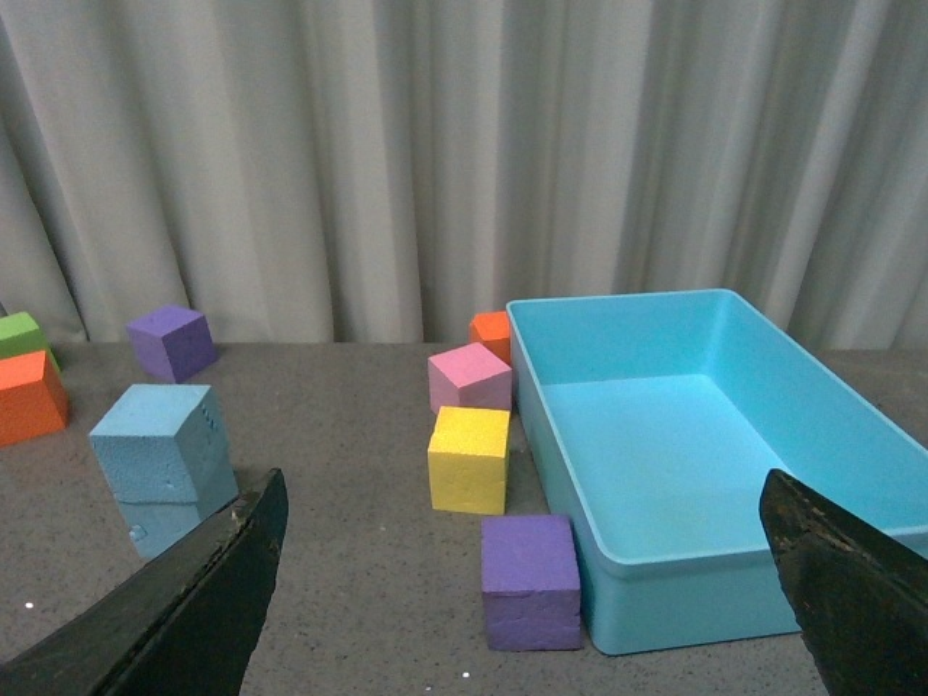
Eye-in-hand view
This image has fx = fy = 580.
(1) How far should the end effector advance along its axis to be level with the yellow cube @ (469, 445)? In centimetres, please. Roughly is fine.
Solution: Approx. 27 centimeters.
